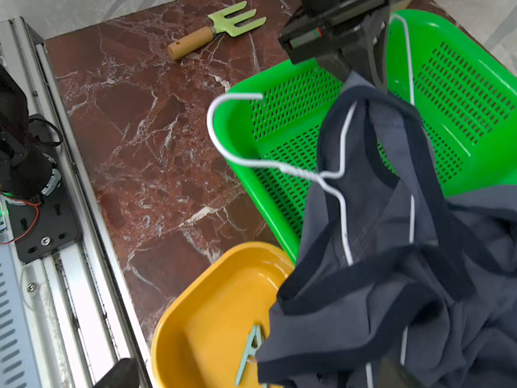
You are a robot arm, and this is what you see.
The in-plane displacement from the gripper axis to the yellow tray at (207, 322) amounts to 2 inches to the left and 7 inches down.
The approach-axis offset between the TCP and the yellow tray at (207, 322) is 7 inches.
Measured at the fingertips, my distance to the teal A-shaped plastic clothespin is 10 inches.
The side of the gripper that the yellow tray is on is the left.
